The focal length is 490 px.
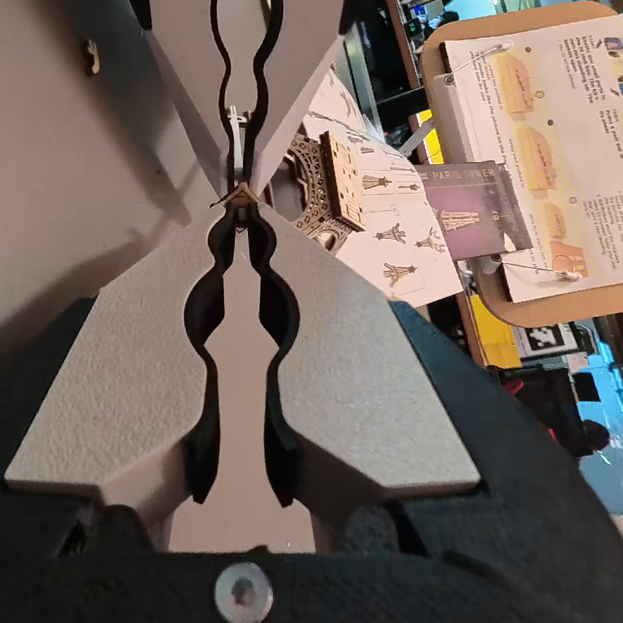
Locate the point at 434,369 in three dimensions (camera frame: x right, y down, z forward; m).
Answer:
(0.019, 0.008, 0.086)

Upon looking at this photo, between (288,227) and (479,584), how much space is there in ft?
0.258

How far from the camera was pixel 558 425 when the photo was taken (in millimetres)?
2897

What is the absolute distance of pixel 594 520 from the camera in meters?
0.070

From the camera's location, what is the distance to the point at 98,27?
0.476ft

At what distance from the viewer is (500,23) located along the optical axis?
1.796 feet

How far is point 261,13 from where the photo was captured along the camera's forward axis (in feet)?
1.031

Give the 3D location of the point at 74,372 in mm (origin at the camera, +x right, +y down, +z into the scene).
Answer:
(-38, 9, 76)

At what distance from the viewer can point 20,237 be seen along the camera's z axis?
0.106 metres

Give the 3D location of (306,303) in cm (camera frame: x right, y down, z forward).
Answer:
(-0.2, -0.2, 9.5)

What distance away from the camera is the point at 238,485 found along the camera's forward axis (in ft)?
0.590

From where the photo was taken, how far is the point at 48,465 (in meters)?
0.064

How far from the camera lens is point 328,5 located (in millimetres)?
139
